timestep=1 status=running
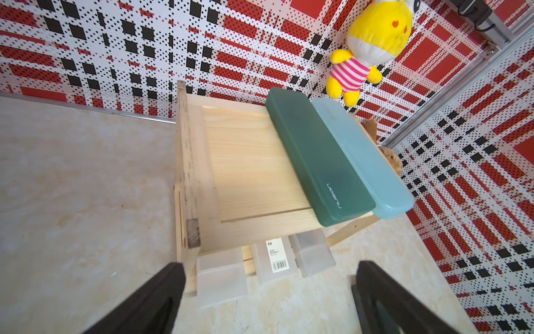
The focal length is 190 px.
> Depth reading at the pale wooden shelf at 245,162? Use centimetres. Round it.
21
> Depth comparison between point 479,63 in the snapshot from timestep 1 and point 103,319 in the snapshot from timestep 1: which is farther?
point 479,63 in the snapshot from timestep 1
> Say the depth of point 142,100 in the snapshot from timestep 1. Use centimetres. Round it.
46
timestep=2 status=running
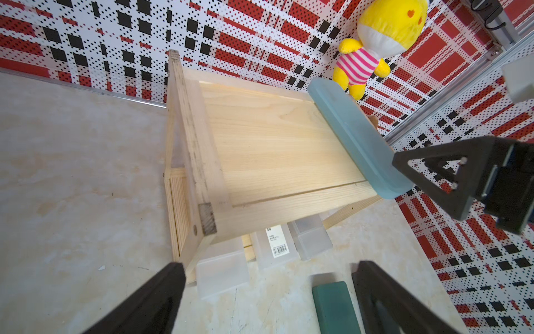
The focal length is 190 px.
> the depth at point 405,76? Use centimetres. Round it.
57
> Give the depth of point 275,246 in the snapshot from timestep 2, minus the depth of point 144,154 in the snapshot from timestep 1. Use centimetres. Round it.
-7
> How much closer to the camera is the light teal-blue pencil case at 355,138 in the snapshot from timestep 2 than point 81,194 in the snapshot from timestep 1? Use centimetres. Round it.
4
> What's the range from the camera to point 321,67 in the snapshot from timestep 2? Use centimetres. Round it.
50
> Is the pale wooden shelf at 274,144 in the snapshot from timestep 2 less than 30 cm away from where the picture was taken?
yes
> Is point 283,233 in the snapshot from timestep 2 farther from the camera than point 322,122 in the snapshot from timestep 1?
yes
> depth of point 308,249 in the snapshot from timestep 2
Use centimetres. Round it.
36
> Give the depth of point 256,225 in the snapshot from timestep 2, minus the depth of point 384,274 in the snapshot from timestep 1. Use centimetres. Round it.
6
